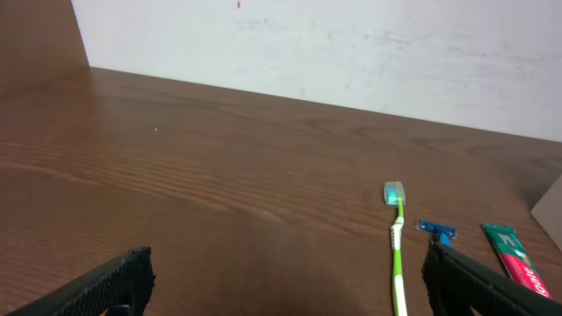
With the camera turning rightward, would whatever is at the centre of the current view leave the shot later or earlier than the toothpaste tube?

earlier

Mirror this picture across its vertical midline: is the toothpaste tube now left or right of centre?

left

